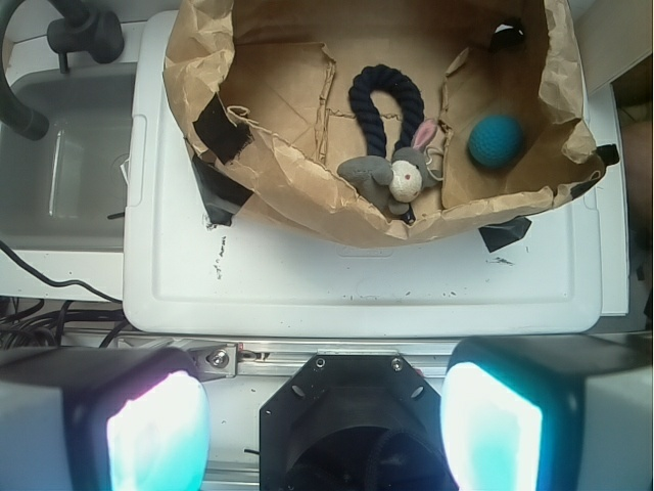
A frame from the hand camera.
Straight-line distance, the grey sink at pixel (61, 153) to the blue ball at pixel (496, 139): 423 millimeters.
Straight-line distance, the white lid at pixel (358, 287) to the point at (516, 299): 132 millimeters.
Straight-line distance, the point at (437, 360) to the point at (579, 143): 183 millimeters.
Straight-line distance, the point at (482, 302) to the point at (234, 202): 211 millimeters.
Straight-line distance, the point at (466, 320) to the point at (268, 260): 169 millimeters.
